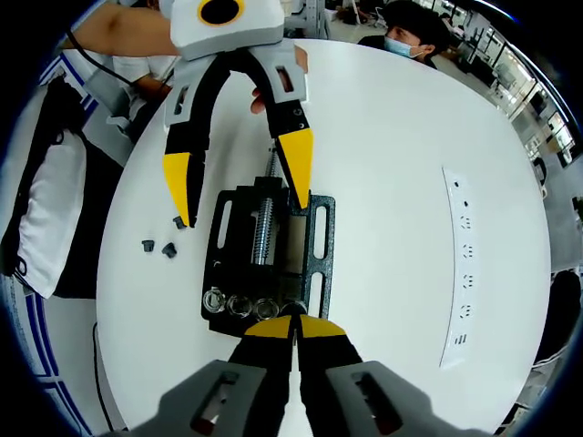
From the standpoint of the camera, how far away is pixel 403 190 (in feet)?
0.71

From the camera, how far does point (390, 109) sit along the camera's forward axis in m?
0.26

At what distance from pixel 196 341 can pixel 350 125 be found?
1.168 feet

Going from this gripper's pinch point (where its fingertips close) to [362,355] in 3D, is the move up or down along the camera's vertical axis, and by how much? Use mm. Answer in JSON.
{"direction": "down", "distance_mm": 82}

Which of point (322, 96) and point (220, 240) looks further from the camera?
point (322, 96)

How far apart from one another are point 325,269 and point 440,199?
19.1cm

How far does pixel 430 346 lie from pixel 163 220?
1.276 ft

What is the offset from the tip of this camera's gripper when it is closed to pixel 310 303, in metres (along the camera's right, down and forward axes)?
(0.012, 0.019, 0.060)

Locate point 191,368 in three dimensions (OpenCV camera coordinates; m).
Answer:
(-0.129, 0.180, 0.165)

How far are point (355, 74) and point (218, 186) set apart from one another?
1.151 ft

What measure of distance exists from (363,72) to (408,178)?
10.88 inches

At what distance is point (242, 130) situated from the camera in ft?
0.83

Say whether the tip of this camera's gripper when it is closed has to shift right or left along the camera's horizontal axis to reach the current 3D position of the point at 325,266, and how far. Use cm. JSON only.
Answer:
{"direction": "right", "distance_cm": 2.7}

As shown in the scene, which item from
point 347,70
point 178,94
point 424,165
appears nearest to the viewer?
point 178,94

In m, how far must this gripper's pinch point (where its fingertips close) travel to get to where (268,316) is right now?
0.03

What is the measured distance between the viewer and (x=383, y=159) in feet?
0.76

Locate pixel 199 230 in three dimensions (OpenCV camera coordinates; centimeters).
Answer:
(-11.6, 0.7, 21.4)

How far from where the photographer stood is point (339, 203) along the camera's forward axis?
215 mm

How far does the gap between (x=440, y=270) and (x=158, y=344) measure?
15.05 inches

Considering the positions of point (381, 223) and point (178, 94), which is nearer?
point (178, 94)

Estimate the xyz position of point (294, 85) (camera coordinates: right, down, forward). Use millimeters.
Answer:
(0, -92, 103)

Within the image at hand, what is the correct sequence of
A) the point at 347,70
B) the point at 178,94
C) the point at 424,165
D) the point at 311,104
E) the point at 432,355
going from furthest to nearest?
the point at 347,70, the point at 311,104, the point at 424,165, the point at 432,355, the point at 178,94

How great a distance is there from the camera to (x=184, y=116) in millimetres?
99

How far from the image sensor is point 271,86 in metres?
0.10

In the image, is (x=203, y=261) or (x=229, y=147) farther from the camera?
(x=229, y=147)

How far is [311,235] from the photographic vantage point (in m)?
0.20

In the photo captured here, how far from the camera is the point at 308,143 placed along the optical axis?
110 millimetres
